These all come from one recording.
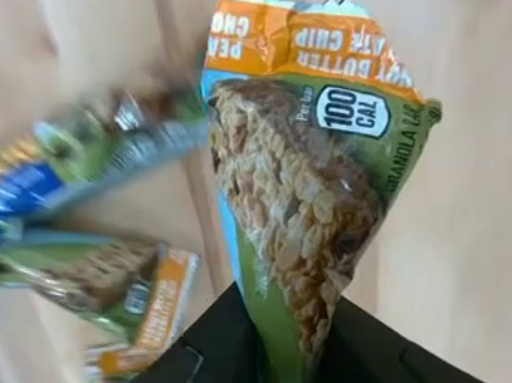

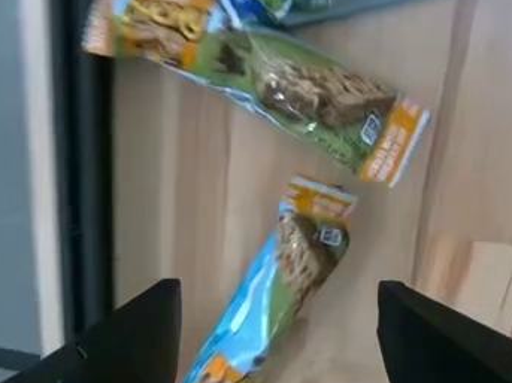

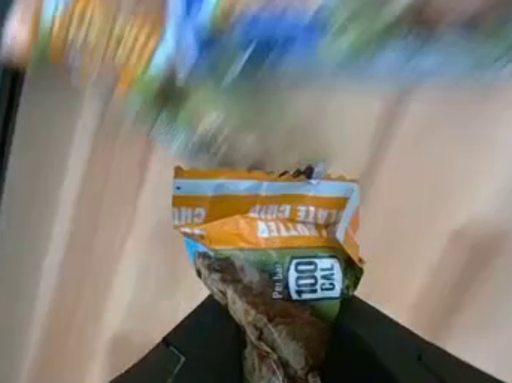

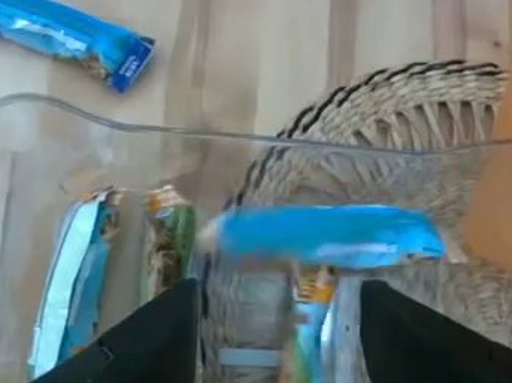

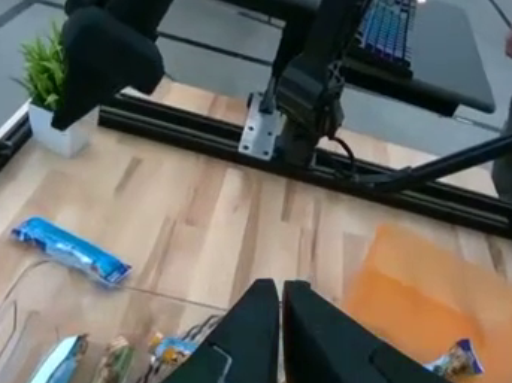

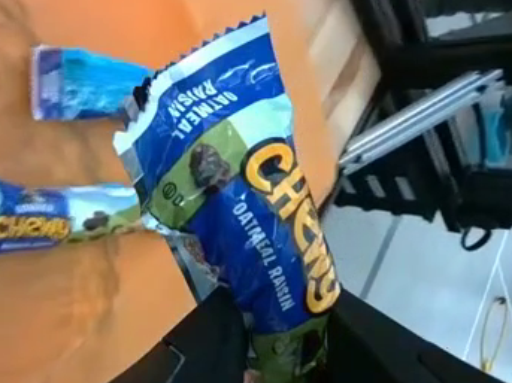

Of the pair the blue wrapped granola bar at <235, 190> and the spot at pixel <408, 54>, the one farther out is the spot at pixel <408, 54>.
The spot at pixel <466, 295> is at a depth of 3.126 m.
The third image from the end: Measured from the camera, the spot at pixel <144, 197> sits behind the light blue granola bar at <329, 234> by 0.042 m.
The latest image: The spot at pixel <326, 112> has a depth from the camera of 0.414 m.
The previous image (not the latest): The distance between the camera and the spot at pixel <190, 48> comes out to 2.663 m.
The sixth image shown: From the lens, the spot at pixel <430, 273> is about 2.681 m away.
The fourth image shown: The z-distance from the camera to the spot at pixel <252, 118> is 0.311 m.
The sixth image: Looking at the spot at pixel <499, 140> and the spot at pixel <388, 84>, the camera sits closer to the spot at pixel <388, 84>.
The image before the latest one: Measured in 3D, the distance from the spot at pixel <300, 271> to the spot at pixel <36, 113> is 0.384 m.
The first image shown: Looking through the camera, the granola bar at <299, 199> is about 0.078 m away.
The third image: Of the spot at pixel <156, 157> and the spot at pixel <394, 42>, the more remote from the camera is the spot at pixel <156, 157>.
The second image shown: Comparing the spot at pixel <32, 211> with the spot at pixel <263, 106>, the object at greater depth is the spot at pixel <32, 211>.
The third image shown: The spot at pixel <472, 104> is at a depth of 0.191 m.
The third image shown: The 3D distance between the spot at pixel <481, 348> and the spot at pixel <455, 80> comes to 0.126 m.
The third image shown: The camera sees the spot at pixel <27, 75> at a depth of 0.176 m.
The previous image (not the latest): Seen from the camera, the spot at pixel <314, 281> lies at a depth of 0.579 m.
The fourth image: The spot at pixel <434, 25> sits 0.347 m from the camera.
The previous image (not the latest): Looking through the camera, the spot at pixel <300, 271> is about 0.584 m away.
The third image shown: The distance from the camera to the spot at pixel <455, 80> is 0.188 m.
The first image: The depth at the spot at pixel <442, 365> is 0.067 m.
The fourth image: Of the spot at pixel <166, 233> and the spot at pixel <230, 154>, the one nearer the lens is the spot at pixel <166, 233>.
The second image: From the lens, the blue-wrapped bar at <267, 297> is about 0.197 m away.
